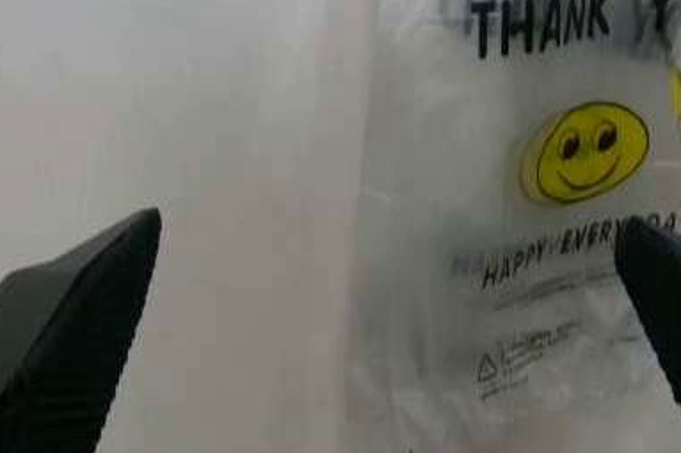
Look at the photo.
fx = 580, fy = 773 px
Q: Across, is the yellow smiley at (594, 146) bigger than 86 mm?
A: Nope.
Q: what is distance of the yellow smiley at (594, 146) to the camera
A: 46.9 cm.
